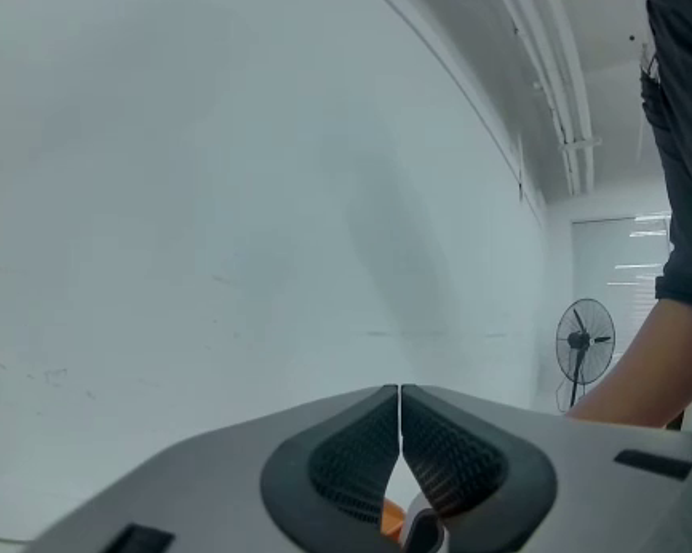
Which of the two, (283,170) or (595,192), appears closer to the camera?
(283,170)

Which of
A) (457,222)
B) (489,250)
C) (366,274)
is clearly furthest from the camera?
(489,250)

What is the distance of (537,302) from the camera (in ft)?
5.264

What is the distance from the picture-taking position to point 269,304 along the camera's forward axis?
38.1 cm

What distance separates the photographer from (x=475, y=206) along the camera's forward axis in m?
0.832

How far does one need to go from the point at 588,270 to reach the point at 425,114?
2407 mm

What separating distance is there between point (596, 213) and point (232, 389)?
121.92 inches

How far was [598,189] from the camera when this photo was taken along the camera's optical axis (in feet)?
5.216

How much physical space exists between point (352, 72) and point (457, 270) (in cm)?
64.1

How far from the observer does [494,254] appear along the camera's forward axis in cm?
94.7

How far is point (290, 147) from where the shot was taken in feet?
1.305

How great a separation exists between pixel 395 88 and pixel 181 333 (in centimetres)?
73.1

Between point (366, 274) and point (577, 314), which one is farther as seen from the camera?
point (577, 314)

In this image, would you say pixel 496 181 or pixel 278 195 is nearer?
pixel 278 195

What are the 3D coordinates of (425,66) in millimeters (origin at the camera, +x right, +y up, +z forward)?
(239, 741, 649)

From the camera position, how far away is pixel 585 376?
4.270ft

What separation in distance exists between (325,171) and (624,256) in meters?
2.832

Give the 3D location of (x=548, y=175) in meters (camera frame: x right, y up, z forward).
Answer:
(2.294, 1.219, 2.039)

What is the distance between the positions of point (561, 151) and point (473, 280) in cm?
177.1

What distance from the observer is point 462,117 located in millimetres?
802

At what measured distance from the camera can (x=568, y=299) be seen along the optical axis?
1736mm

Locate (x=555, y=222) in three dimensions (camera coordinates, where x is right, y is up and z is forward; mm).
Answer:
(2217, 596, 1942)

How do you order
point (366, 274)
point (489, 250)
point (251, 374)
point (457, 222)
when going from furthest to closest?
1. point (489, 250)
2. point (457, 222)
3. point (366, 274)
4. point (251, 374)
